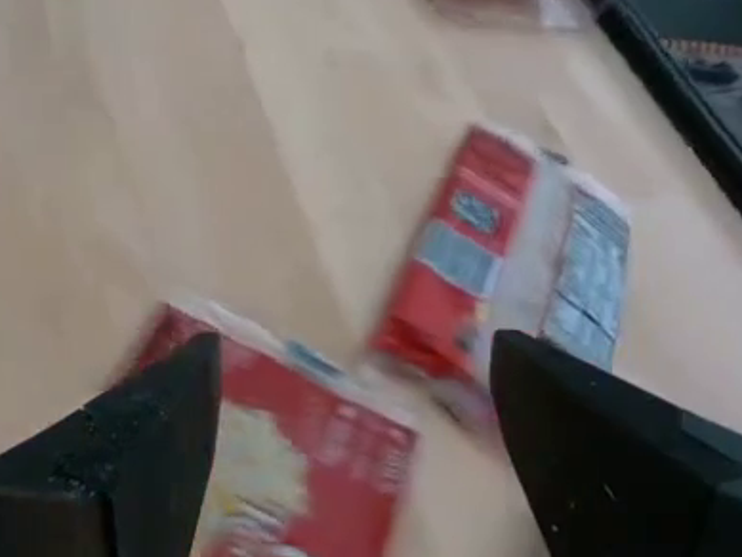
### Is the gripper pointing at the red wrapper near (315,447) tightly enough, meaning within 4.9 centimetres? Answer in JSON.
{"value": false}

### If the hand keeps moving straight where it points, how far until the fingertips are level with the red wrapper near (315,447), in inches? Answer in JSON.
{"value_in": 2.9}

